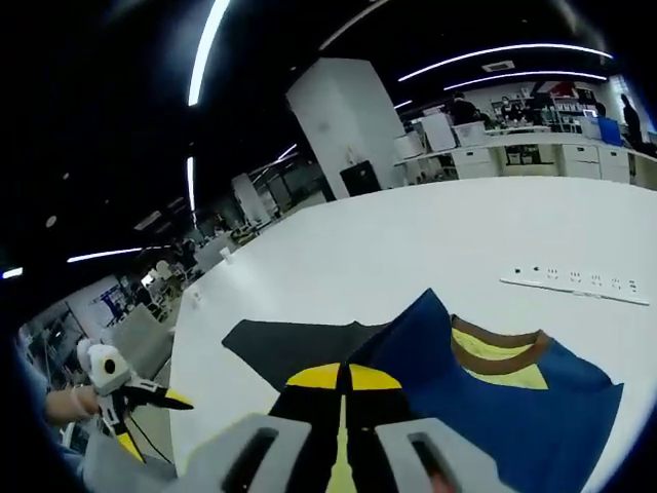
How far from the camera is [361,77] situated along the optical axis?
2165mm

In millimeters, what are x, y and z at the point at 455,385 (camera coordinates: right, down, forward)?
(111, 118, 162)

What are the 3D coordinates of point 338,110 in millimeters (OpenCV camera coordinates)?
(-13, -1859, 2188)

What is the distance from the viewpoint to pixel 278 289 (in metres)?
0.557

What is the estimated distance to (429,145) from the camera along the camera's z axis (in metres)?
1.911

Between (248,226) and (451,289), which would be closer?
(451,289)

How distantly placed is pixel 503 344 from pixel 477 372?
0.144 ft

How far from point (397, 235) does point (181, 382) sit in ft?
2.109

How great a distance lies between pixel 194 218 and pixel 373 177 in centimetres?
427.3

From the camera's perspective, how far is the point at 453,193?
0.615 meters

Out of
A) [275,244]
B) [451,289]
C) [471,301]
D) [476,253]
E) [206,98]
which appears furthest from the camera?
[206,98]

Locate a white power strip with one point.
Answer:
(575, 285)

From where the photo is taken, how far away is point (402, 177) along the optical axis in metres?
2.568

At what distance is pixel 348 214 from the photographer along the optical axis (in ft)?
2.996

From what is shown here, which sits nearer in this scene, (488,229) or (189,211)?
(488,229)

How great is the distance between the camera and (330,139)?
8.310 ft

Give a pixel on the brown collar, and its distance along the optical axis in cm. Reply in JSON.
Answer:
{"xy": [494, 352], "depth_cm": 16.8}

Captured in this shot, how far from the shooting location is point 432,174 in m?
2.670

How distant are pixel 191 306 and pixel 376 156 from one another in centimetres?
239.1
